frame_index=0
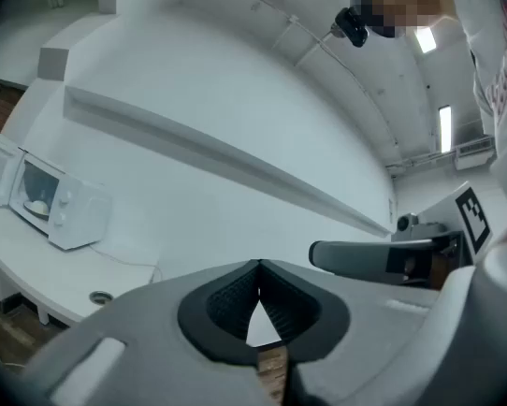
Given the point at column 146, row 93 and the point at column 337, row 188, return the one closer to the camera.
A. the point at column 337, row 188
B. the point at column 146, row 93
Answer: B
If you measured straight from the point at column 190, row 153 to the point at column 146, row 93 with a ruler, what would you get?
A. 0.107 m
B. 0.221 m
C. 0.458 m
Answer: C
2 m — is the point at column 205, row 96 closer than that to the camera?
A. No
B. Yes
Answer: B
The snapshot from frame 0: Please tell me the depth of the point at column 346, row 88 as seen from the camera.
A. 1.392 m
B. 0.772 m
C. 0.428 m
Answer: A
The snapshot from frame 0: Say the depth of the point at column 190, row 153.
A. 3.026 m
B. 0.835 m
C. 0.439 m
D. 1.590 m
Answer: B
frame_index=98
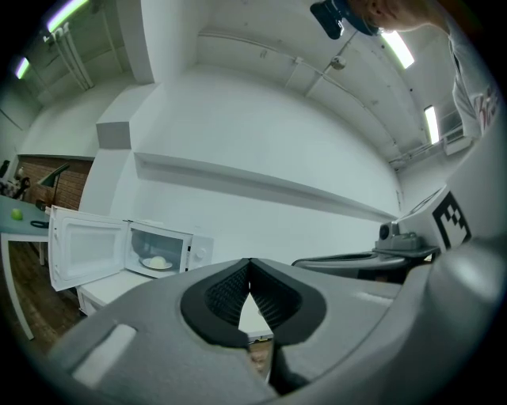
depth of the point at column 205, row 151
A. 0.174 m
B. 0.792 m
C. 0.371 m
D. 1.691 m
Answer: B
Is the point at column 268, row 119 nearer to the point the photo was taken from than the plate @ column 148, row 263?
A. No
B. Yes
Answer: A
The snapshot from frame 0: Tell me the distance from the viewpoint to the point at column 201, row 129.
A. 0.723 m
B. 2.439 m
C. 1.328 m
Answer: A
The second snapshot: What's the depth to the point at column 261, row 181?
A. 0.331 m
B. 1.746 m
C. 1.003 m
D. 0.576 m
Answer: C
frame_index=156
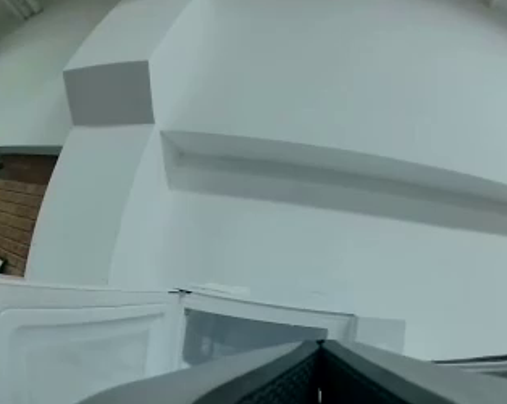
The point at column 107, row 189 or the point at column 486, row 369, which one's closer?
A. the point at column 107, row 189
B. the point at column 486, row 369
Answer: B
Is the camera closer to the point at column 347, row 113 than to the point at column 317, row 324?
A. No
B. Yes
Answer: A
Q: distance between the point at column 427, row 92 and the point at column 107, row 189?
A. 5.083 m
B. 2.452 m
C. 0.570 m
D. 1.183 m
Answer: D
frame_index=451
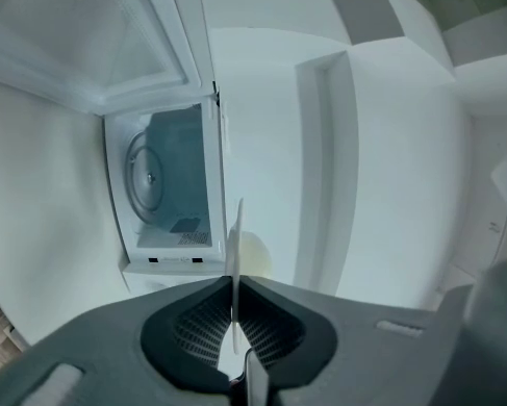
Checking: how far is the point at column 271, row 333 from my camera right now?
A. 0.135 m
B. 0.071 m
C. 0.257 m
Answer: B
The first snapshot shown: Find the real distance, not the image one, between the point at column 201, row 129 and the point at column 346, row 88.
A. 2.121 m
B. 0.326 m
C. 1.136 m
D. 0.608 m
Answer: A
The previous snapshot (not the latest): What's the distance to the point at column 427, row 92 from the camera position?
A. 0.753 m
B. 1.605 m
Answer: A
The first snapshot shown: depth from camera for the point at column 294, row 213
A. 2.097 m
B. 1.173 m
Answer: B
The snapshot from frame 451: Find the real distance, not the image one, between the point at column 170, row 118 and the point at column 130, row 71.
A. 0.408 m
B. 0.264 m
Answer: B
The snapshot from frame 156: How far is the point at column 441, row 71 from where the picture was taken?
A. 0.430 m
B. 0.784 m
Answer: B
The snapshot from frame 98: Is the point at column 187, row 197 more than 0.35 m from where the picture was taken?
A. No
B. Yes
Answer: B
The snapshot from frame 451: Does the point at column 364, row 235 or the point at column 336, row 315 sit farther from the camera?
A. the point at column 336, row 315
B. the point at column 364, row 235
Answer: B
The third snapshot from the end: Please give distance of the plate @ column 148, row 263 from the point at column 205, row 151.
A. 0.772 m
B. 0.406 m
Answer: A
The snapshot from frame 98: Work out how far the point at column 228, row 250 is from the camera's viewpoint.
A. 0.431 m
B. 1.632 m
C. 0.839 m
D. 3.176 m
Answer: C
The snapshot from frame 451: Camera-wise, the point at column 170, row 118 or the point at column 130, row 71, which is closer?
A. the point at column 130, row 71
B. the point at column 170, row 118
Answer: A
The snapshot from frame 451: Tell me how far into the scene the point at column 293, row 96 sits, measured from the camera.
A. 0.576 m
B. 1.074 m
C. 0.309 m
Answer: A
